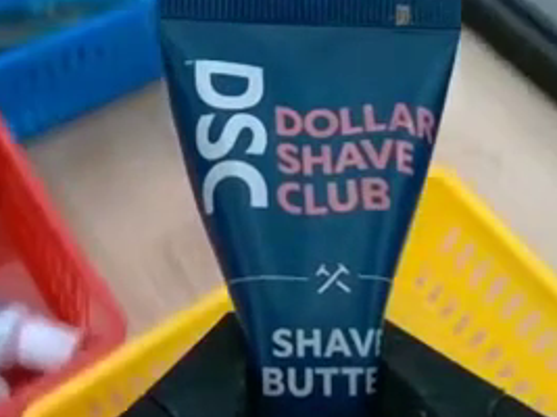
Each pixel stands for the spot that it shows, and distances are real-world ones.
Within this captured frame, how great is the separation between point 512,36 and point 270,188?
0.290 m

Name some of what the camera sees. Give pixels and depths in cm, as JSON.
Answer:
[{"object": "dark blue tube", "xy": [305, 157], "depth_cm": 8.3}]

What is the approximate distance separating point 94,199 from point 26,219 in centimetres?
5.4

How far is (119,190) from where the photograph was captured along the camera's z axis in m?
0.281

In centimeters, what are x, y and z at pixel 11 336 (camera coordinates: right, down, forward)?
(-8.8, 4.2, 21.4)

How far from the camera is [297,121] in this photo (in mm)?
83

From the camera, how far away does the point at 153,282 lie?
10.22 inches

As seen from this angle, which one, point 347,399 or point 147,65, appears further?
point 147,65

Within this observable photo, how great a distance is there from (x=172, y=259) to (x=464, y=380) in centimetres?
19.7

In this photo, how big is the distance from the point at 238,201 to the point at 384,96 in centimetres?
2.2

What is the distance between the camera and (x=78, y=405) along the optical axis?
17.8cm

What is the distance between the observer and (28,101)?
26.3cm

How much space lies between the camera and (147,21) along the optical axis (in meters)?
0.267

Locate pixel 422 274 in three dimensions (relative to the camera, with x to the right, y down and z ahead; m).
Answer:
(0.051, 0.024, 0.246)

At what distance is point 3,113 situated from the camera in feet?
0.846

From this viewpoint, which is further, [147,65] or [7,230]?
[147,65]

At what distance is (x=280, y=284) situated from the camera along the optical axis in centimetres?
8.3

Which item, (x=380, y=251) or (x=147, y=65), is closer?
(x=380, y=251)
